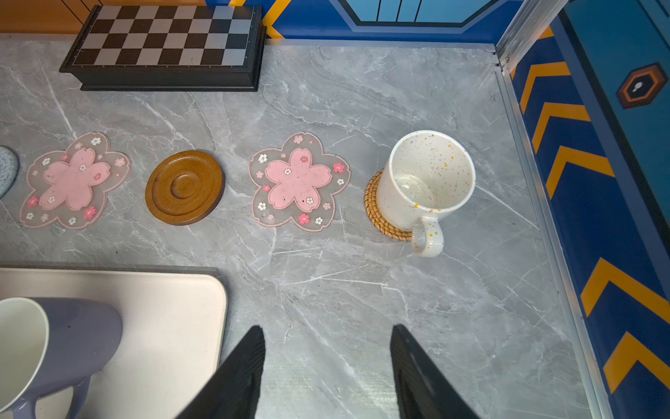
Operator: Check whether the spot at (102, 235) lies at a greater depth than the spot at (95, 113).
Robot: No.
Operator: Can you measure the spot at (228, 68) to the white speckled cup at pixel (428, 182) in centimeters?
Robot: 35.4 centimeters.
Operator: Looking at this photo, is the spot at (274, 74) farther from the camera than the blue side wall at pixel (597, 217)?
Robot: Yes.
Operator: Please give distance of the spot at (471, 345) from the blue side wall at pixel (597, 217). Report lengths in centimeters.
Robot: 24.5 centimeters.
